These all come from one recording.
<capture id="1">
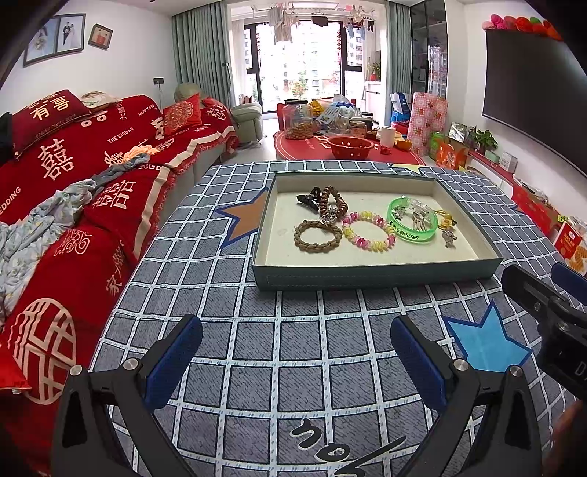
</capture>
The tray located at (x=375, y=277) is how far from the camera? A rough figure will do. Estimated at 8 in.
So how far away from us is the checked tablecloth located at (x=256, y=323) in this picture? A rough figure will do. About 8 in from the camera.
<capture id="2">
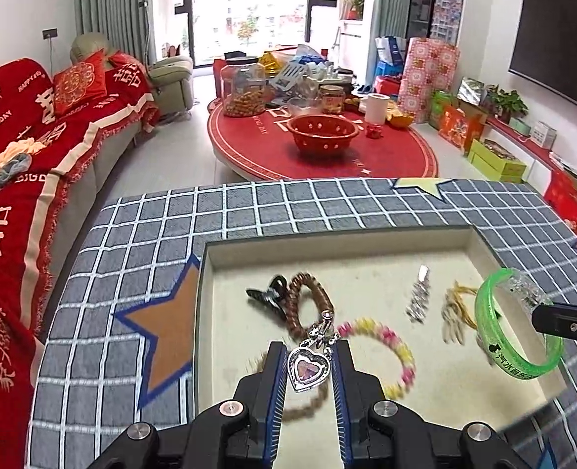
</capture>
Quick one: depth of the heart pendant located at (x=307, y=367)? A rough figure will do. It's 5 in away.
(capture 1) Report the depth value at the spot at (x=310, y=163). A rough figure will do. 19 in from the camera.
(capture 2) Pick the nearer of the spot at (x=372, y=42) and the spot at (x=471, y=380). It looks like the spot at (x=471, y=380) is nearer.
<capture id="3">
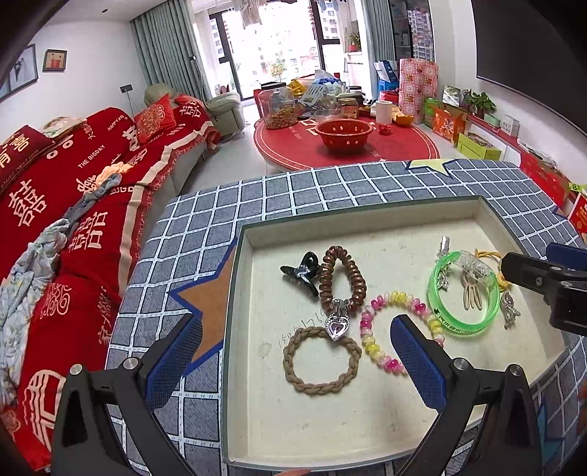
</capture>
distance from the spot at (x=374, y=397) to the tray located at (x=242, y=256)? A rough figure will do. They're about 6 in apart.
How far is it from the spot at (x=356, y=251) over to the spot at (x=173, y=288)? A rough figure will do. Just about 8 in.
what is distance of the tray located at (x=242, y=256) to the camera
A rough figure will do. The tray located at (x=242, y=256) sits about 8 in away.
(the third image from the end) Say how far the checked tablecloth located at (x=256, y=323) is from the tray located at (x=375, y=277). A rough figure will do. About 5 in, straight-line.
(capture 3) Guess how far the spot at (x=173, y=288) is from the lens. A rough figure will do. Around 9 in.
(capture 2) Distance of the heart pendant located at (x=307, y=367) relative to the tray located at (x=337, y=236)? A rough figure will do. I'd say 7 in.
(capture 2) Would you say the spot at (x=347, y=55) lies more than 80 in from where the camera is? Yes.
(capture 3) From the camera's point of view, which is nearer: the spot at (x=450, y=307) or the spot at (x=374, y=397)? The spot at (x=374, y=397) is in front.
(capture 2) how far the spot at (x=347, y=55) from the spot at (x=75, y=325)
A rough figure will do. Looks like 173 in.
